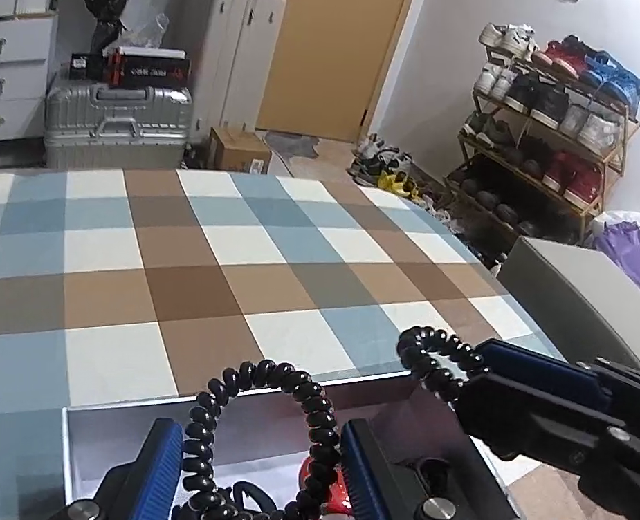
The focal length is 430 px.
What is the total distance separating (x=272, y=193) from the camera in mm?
502

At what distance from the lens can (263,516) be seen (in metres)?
0.103

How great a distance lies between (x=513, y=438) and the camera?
104 mm

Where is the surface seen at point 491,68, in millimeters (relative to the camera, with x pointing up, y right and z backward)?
(781, 701, -1495)

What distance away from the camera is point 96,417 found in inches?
5.54

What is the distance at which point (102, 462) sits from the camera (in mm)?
157

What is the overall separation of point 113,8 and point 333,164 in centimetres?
124.9

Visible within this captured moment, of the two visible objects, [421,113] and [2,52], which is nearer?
[2,52]

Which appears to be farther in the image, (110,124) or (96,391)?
(110,124)

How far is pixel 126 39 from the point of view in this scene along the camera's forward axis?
1349mm

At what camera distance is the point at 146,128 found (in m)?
1.252

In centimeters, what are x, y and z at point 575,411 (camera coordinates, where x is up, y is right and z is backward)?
(-3.8, 7.2, -9.7)

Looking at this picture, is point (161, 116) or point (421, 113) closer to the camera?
point (161, 116)

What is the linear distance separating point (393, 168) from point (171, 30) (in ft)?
4.078

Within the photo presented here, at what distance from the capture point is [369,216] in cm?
53.6

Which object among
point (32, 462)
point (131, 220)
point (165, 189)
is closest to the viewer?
point (32, 462)

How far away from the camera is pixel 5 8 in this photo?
3.075ft

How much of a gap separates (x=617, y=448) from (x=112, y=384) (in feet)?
0.801

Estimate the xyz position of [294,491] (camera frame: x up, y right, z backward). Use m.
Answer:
(-0.121, -0.011, -0.199)

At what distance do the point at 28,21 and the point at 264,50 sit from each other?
87.3 centimetres

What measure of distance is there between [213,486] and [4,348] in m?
0.197

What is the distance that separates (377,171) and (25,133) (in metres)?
1.469

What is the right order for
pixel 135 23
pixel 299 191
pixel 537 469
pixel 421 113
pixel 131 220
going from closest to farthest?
pixel 537 469
pixel 131 220
pixel 299 191
pixel 135 23
pixel 421 113
